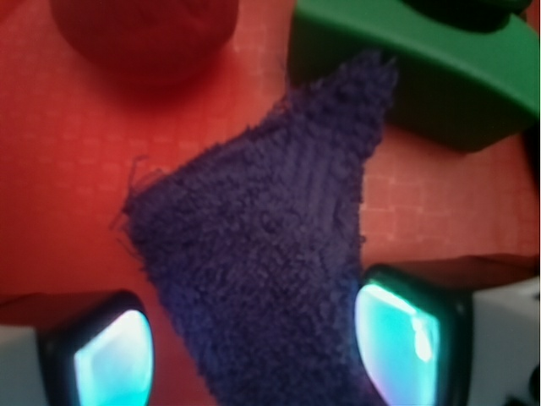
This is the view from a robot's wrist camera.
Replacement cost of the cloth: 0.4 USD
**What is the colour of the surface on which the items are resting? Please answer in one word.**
Red

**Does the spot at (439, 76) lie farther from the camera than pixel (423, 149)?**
no

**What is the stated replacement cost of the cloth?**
0.4 USD

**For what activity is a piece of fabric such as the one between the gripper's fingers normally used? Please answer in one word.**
Cleaning

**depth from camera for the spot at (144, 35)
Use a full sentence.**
Looking through the camera, the spot at (144, 35) is about 2.4 inches away.

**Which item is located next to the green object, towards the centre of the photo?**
A dark purple-blue cloth is next to the green object.

